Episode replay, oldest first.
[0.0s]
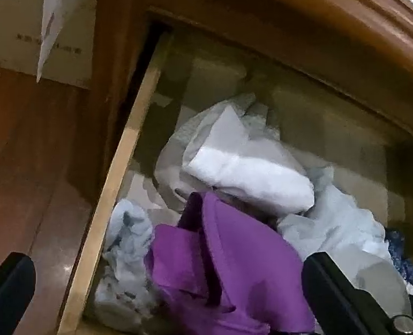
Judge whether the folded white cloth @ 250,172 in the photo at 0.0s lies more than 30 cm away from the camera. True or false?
False
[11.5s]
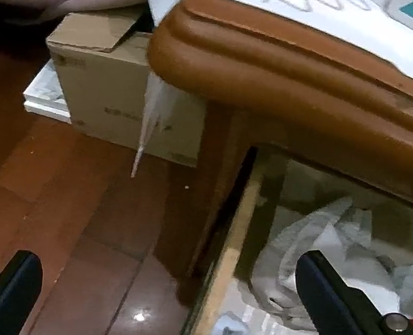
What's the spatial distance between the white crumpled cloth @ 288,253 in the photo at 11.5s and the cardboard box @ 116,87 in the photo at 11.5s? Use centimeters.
36.8
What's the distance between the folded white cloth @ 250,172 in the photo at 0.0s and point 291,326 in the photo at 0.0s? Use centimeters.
10.3
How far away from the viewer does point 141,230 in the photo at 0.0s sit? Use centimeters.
20.1
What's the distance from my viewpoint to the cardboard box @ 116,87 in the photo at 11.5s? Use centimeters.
48.7
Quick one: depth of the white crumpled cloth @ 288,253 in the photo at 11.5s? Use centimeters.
24.7
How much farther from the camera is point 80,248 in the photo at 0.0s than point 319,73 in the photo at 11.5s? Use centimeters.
37.2
